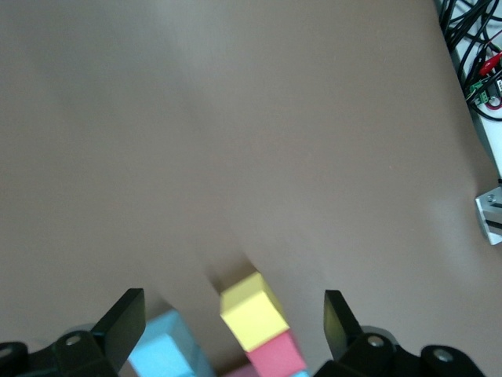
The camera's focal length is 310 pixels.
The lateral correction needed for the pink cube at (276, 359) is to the right.
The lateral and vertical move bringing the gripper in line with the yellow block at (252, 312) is 0.01 metres right and 0.11 metres down.
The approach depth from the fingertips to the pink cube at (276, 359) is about 0.22 metres.
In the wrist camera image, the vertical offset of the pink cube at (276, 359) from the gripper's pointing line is 0.18 metres down.
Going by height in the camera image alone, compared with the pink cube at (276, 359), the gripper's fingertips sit higher.
